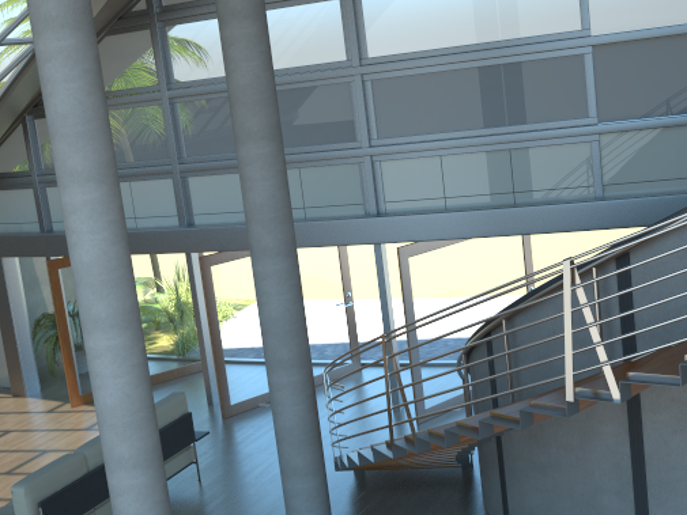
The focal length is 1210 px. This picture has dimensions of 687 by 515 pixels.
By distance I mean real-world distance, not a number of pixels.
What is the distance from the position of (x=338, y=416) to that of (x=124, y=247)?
675cm

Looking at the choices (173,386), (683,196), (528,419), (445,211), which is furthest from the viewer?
(173,386)

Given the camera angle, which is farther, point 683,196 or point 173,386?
point 173,386

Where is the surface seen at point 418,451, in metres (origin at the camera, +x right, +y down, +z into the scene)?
(0.50, 1.30, 8.02)

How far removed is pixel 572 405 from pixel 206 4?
8399mm

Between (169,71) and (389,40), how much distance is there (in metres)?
2.85

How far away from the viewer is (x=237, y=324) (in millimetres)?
14367

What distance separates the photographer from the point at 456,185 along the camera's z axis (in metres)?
13.1

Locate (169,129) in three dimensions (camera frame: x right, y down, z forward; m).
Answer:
(-2.08, -1.52, 14.40)

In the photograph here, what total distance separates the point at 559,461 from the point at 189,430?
14.6 feet

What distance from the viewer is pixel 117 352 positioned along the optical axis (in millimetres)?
7481

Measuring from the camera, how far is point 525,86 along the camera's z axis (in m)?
12.6

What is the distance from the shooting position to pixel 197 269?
14.7 m

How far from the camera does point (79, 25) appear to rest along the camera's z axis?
283 inches

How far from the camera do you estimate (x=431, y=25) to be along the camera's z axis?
12.8 metres

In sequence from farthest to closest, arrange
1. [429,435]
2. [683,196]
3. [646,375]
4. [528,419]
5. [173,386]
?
[173,386], [683,196], [429,435], [528,419], [646,375]

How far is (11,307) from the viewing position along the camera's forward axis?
16.3 m

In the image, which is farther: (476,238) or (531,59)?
(476,238)

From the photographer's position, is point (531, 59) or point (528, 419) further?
point (531, 59)

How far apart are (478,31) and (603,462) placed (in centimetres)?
569

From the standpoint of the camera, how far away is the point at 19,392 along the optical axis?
54.1ft

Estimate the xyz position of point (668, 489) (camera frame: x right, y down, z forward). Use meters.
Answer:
(2.14, 1.54, 7.99)

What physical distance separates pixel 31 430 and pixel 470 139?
6.51 metres
